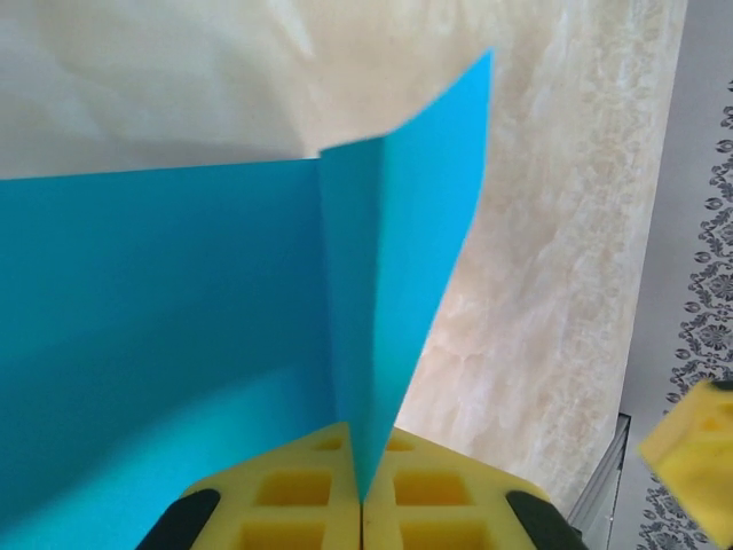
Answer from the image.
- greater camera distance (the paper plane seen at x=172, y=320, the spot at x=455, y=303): the spot at x=455, y=303
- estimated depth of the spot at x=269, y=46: 10 centimetres
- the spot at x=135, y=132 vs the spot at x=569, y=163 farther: the spot at x=569, y=163
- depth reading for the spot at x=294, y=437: 12 centimetres
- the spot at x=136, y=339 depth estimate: 9 centimetres
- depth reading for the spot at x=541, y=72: 20 centimetres
